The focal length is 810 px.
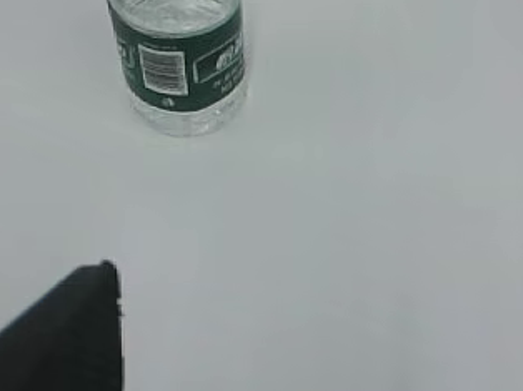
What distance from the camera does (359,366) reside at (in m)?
0.358

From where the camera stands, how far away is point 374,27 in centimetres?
47.1

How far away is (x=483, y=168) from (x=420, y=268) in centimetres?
7.1

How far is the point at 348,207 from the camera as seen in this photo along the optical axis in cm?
40.1

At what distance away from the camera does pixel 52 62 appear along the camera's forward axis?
17.66 inches

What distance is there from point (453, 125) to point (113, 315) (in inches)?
13.41

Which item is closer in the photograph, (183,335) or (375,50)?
(183,335)

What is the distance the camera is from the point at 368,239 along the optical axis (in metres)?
0.392

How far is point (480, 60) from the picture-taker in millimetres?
458

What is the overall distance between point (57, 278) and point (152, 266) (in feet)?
0.135

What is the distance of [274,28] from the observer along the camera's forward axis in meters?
0.468

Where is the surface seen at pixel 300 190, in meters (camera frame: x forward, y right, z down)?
(0.406, 0.019, -0.002)

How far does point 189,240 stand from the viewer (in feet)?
1.280

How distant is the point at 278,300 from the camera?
0.374 meters

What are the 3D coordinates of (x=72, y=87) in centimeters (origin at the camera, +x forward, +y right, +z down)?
(43.9, -9.9, -5.8)

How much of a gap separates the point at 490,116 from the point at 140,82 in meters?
0.188

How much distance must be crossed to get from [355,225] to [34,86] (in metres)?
0.185

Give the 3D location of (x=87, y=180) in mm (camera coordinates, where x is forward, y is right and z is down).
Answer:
(408, -84, -8)

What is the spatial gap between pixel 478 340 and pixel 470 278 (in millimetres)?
30

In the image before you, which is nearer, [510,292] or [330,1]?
[510,292]
